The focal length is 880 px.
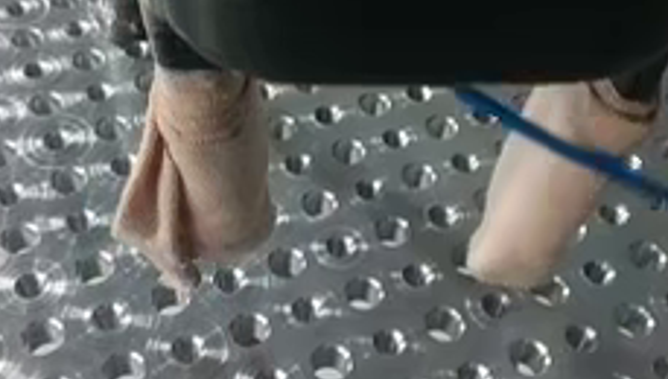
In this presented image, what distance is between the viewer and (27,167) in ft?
0.743

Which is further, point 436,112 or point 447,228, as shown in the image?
point 436,112

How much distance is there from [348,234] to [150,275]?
0.049m

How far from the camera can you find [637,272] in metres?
0.218

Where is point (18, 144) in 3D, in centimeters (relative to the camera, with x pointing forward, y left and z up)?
(23.2, 8.2, 1.2)

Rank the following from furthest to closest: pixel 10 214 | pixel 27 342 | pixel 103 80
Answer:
pixel 103 80, pixel 10 214, pixel 27 342

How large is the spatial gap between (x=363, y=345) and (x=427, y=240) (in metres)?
0.034

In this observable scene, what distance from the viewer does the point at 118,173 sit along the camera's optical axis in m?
0.231

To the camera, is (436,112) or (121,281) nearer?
(121,281)

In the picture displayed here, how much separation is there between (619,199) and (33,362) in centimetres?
14.9

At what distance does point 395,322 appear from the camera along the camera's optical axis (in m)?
0.205

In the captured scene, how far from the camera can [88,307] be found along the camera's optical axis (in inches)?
7.95

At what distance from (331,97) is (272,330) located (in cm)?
7.7

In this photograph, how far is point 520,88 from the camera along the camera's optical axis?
25.4 centimetres

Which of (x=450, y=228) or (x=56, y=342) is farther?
(x=450, y=228)

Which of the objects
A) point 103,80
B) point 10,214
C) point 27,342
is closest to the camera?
point 27,342

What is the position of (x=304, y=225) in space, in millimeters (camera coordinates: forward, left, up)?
(220, 7, -9)

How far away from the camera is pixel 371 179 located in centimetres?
23.1

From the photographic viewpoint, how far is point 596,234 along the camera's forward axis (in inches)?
8.82

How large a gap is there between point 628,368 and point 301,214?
3.33 inches

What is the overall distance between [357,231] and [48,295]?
0.074 meters

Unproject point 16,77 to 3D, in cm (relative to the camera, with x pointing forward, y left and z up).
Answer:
(24.7, 8.9, 3.1)

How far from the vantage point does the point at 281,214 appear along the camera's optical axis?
0.729 ft
